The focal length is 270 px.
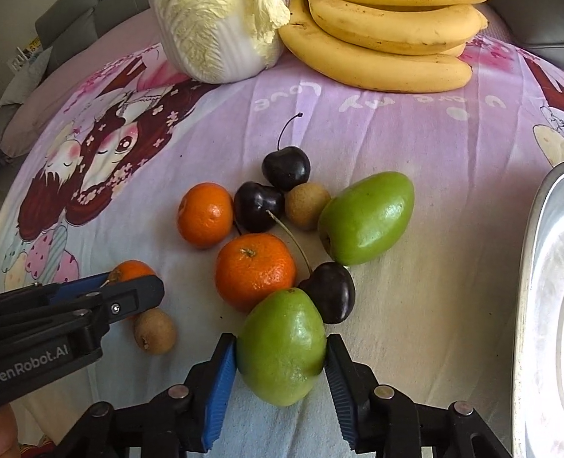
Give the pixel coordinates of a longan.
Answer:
[307, 205]

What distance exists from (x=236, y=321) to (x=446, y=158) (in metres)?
0.16

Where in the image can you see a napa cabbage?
[215,14]

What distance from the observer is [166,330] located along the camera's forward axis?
135 millimetres

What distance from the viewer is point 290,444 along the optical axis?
0.10m

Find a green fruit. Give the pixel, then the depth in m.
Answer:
(280, 342), 0.096 m

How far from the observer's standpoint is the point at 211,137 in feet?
0.67

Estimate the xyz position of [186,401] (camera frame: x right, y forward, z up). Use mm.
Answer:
(-28, 65, -50)

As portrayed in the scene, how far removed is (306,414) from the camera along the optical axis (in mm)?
108

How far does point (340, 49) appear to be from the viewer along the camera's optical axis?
0.588 ft

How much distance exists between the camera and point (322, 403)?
0.357 feet

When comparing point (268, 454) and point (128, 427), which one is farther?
point (268, 454)

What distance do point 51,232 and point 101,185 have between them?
0.09 meters

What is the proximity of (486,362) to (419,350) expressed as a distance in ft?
0.13

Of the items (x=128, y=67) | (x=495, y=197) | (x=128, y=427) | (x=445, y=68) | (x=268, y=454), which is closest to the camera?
(x=128, y=427)

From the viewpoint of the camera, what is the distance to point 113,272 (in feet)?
0.48

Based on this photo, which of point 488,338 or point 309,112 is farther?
point 309,112

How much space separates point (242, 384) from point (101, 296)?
0.08 m

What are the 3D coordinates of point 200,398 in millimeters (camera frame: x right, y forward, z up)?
(-25, 67, -50)

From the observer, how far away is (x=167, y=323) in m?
0.14
